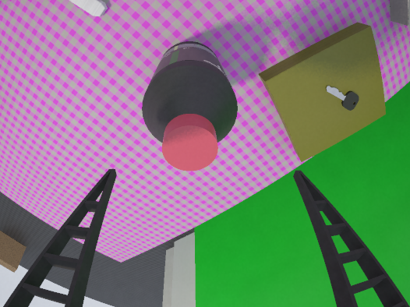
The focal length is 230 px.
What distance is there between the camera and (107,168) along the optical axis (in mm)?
314

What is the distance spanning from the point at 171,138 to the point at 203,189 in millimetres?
243

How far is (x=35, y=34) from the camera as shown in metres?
0.186

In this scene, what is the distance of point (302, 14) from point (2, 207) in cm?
284.8

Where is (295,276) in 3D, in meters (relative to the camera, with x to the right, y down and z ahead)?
(0.231, 0.305, 0.483)

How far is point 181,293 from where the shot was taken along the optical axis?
1550mm

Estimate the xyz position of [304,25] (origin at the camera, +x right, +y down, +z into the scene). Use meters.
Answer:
(0.112, -0.140, 0.208)

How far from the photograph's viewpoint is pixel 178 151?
0.395ft

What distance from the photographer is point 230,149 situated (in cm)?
30.4

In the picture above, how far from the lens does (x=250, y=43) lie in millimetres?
221

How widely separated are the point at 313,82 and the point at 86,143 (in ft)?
0.973

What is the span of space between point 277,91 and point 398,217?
454 millimetres

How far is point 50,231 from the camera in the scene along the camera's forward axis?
1942mm

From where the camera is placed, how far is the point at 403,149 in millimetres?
448

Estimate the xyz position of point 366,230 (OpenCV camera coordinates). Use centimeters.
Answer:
(38.7, 17.8, 42.4)

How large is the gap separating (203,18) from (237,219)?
0.660 metres

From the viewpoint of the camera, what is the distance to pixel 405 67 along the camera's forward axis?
0.756 feet
